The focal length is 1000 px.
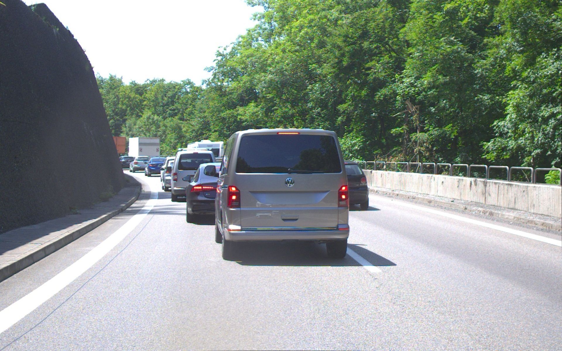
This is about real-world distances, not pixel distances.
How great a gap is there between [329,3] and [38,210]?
5252 cm

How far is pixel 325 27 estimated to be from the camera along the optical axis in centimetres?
6986

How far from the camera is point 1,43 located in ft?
69.3

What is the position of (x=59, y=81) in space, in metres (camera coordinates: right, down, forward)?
(-6.16, -2.52, 28.10)

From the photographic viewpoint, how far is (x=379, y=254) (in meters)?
16.0

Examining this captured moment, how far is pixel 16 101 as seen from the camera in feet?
68.2

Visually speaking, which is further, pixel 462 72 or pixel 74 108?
pixel 462 72

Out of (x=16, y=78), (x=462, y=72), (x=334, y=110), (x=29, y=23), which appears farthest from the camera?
(x=334, y=110)

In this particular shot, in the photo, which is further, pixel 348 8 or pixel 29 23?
pixel 348 8

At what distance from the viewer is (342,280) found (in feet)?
41.5

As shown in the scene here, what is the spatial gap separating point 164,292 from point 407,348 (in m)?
4.02

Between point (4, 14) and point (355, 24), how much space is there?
1834 inches

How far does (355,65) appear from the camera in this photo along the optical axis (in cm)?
5966

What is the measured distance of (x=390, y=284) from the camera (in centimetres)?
1218

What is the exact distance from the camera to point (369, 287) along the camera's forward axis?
11.9 m

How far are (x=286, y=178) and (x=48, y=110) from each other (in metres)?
12.3

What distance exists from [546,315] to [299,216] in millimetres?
4601

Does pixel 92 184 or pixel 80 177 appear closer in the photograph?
pixel 80 177

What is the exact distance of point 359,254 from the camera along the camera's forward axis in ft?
52.0

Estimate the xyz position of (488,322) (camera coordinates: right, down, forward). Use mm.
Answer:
(1981, 1411, 9484)

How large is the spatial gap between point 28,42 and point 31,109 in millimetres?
2969

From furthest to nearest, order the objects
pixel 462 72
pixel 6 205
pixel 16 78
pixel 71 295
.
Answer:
pixel 462 72 > pixel 16 78 > pixel 6 205 > pixel 71 295

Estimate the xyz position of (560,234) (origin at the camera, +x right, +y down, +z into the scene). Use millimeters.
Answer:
(5546, 1217, 19781)
